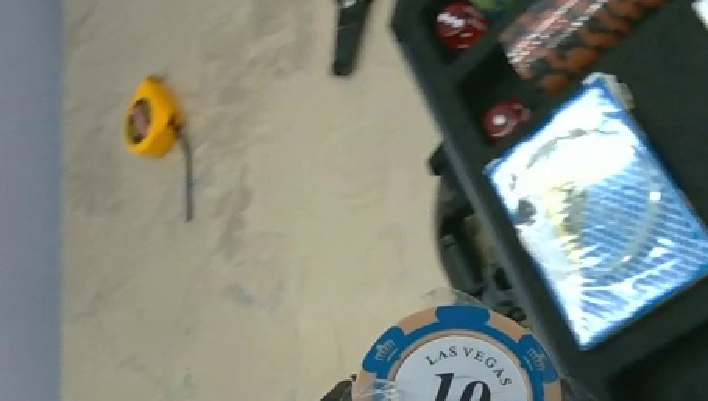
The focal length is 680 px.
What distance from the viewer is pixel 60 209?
762 mm

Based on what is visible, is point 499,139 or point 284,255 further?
point 284,255

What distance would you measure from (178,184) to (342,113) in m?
0.196

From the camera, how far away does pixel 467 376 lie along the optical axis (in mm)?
126

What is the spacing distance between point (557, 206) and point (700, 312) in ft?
0.225

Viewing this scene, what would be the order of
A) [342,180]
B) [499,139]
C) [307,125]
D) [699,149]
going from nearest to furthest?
1. [699,149]
2. [499,139]
3. [342,180]
4. [307,125]

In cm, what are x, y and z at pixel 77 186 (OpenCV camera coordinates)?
(-27.3, -1.3, 73.4)

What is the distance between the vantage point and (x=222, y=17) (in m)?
0.585

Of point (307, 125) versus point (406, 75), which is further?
point (307, 125)

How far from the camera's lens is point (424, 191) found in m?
0.403

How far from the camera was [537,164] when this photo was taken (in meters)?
0.276

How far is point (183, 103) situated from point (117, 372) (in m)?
0.242

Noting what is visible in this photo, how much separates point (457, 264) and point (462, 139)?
0.069m

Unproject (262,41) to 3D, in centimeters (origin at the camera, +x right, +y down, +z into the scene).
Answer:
(-6.7, -12.1, 54.0)

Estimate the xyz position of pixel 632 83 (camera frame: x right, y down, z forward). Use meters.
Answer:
(0.112, -0.048, 0.261)

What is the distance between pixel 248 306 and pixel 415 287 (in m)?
0.159

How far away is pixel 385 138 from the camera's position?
0.432 m

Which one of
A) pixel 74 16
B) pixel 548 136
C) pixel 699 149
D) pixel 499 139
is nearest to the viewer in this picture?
pixel 699 149

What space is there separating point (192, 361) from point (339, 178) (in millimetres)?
203

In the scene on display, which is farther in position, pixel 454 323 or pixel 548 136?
pixel 548 136

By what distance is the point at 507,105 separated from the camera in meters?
0.312

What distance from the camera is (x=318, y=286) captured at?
0.459 metres

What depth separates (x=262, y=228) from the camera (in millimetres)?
509
